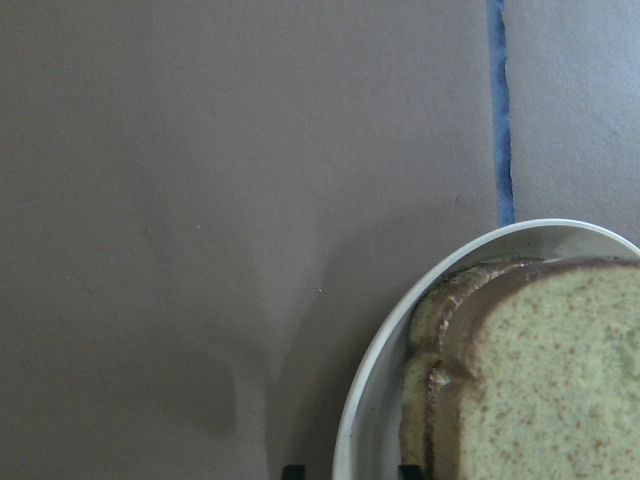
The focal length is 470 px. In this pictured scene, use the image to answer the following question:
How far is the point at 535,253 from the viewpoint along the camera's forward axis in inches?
8.11

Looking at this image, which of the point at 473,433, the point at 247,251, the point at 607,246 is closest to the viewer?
the point at 473,433

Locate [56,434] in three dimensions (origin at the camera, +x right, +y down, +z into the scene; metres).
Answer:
(-0.089, 0.065, 0.156)

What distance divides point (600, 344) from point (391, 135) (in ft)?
0.363

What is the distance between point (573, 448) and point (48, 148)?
20.0 centimetres

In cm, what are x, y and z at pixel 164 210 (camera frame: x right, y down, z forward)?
(-5.6, -1.2, 16.7)

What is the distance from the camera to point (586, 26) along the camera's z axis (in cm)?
23.8

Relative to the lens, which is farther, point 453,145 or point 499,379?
point 453,145

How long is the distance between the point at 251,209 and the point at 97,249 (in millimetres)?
55

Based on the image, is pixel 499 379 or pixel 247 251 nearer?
pixel 499 379

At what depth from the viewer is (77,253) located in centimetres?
15.7

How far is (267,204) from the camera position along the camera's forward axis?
0.180 meters

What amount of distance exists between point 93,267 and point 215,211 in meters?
0.046

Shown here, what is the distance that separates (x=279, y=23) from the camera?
18.1 cm

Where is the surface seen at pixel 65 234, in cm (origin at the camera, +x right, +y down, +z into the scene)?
(-8.6, -0.3, 15.6)

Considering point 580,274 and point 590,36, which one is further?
point 590,36

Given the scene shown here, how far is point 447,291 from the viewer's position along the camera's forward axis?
0.177 m

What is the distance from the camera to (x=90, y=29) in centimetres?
15.7

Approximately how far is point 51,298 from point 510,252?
0.178m

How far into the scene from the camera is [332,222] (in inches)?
7.46

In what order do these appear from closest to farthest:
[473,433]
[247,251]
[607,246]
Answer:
[473,433], [247,251], [607,246]

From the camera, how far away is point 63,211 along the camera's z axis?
15.6cm

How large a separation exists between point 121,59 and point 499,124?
0.163 m
